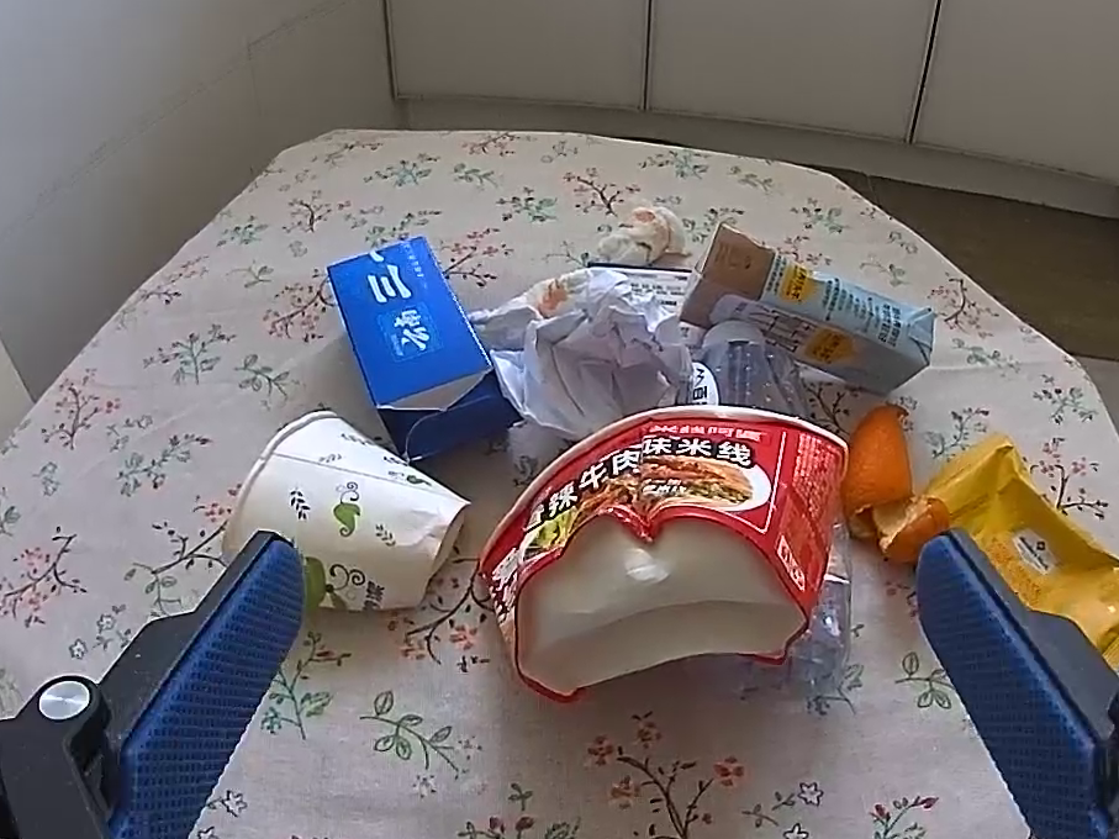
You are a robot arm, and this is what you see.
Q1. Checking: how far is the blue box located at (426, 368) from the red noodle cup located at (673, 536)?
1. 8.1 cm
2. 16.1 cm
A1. 2. 16.1 cm

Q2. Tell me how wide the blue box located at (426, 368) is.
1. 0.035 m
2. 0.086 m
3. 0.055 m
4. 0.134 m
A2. 3. 0.055 m

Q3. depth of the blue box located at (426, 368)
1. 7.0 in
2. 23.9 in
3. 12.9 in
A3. 3. 12.9 in

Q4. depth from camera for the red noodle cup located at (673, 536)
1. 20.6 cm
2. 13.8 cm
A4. 1. 20.6 cm

